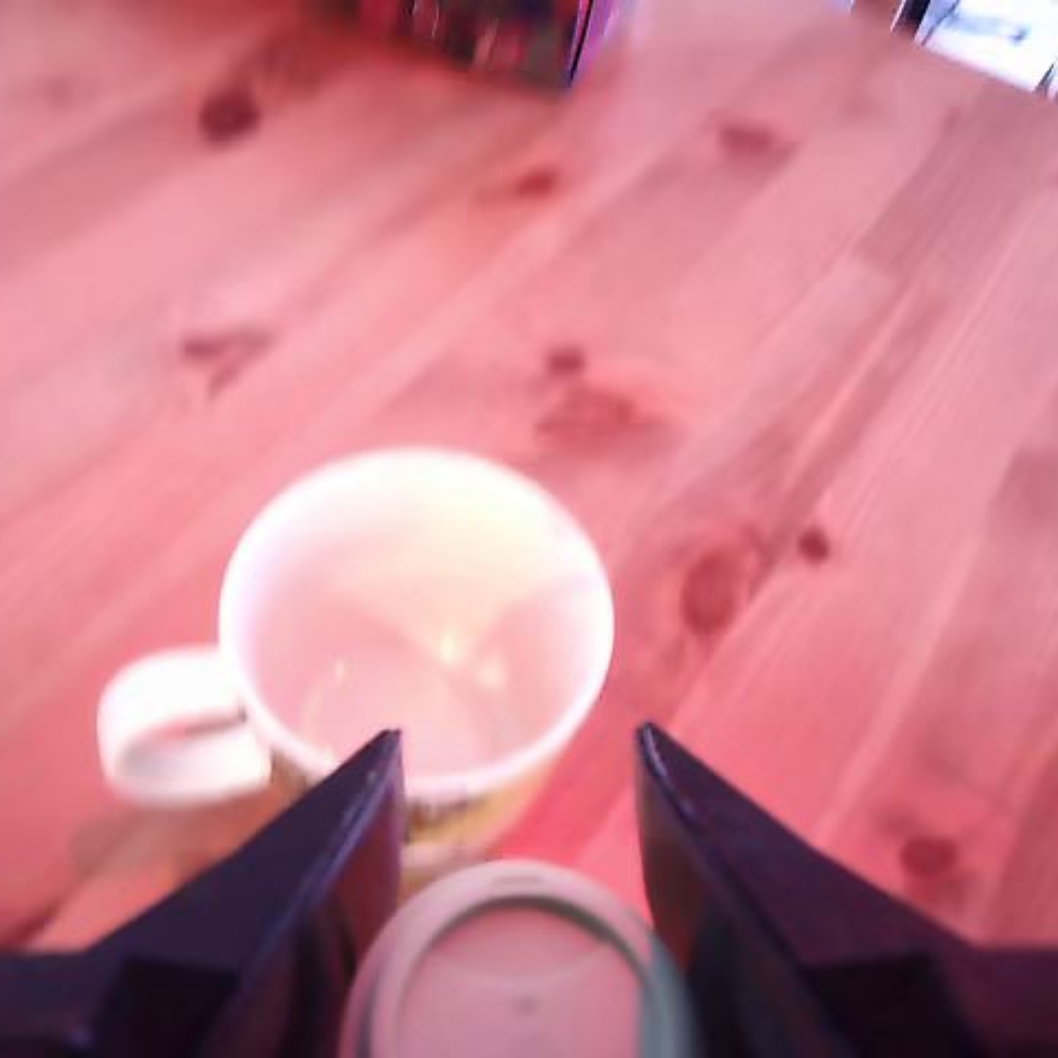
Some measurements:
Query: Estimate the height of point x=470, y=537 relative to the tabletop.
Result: Approximately 2.3 in
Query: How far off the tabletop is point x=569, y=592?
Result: Approximately 2.6 in
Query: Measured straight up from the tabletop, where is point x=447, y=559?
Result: Approximately 1.9 in
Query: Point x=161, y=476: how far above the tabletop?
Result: Approximately 0.0 in
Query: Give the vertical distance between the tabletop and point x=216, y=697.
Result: Approximately 2.6 in
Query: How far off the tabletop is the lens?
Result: Approximately 10.0 in
